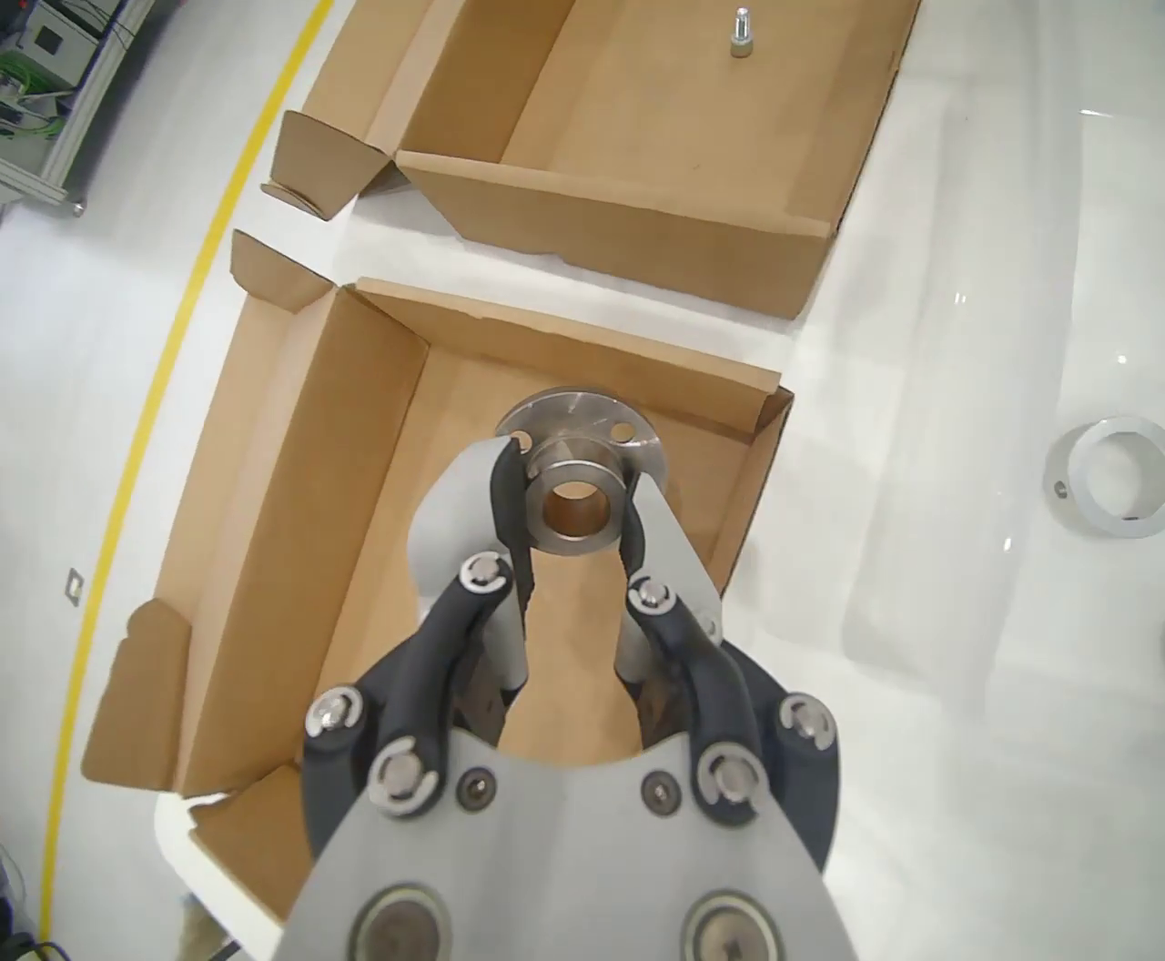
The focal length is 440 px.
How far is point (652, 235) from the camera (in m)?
0.186
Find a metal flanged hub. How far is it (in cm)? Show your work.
Pixel: (584, 441)
Edges: (563, 388), (612, 543)
Apparent size = √((612 - 563)² + (543 - 388)²) = 163 px
Actual size ≈ 4.8 cm
Depth = focal length × actual size / apparent size = 440 × 4.8 / 163 = 13.0 cm
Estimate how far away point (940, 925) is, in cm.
17.0
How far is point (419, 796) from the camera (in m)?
0.055
